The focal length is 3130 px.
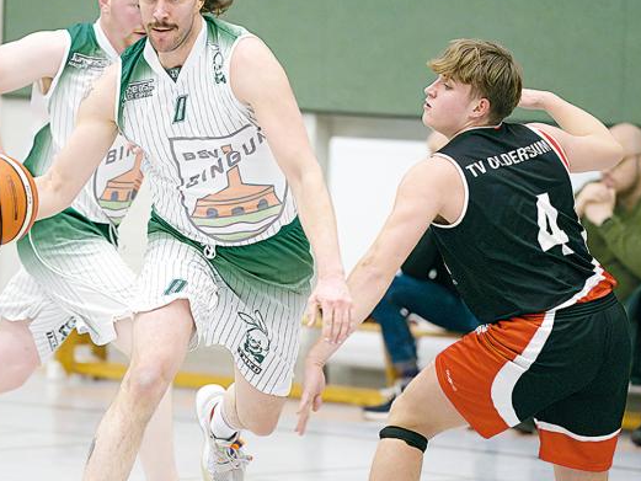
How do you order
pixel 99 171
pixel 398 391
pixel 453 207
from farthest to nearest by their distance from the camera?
1. pixel 398 391
2. pixel 99 171
3. pixel 453 207

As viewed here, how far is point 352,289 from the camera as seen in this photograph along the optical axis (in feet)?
26.0

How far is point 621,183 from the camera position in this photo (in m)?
16.6

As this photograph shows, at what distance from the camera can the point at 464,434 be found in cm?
1697

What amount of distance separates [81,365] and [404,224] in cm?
1203

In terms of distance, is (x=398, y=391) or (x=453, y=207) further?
(x=398, y=391)

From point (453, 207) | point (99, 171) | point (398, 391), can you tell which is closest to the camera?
point (453, 207)

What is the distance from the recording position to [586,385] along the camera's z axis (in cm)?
842

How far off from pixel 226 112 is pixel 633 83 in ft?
30.6

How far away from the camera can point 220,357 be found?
2030 cm

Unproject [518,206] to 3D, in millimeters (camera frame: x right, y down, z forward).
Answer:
(526, -92, 8333)

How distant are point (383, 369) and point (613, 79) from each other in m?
2.50

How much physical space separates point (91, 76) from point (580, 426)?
106 inches

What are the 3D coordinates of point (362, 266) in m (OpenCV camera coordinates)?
(0.11, 0.07, 7.97)

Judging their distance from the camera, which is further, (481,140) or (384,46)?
(384,46)

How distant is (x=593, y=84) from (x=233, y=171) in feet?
30.1

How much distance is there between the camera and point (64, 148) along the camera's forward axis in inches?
360

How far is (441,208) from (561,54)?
399 inches

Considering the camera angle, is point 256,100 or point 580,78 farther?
point 580,78

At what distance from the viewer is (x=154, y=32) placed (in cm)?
889

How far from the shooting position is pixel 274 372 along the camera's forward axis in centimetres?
961

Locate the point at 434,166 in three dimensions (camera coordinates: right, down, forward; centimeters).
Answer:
(30, -19, 826)

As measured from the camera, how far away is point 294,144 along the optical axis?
844 cm
